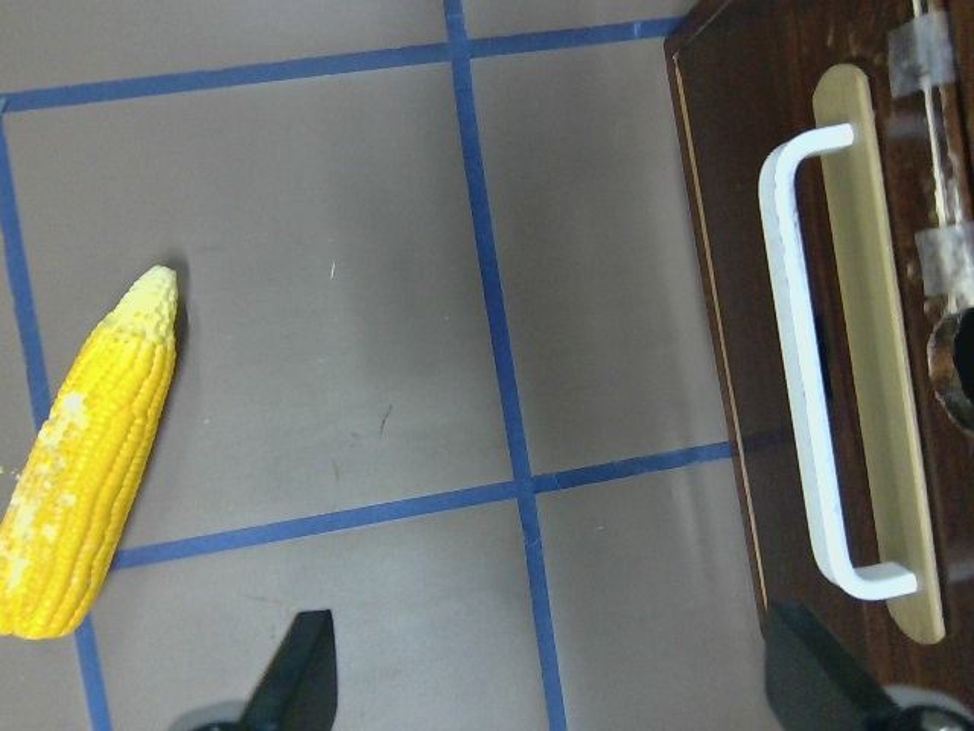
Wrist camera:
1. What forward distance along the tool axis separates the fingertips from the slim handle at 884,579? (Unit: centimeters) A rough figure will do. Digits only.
9
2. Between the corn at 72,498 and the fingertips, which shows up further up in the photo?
the corn at 72,498
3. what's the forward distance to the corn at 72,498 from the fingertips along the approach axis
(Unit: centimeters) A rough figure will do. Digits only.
16
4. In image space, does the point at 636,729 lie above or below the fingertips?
below
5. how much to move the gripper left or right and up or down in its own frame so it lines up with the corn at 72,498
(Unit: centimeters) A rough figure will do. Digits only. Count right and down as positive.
-21, 2
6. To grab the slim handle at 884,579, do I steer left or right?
right
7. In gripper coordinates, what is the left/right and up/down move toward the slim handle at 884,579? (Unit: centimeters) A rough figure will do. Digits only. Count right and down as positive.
13, 3
